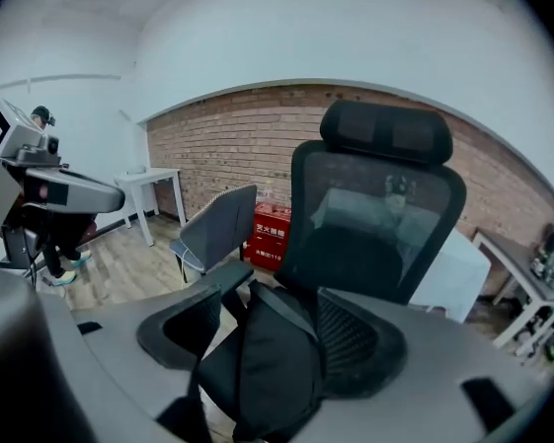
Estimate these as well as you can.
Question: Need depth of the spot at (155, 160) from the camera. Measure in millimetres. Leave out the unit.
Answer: 1559

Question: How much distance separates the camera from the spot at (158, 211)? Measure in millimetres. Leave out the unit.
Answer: 1956

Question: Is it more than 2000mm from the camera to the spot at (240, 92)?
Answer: No

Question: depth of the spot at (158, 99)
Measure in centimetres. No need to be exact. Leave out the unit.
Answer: 100

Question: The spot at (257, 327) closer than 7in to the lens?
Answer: No

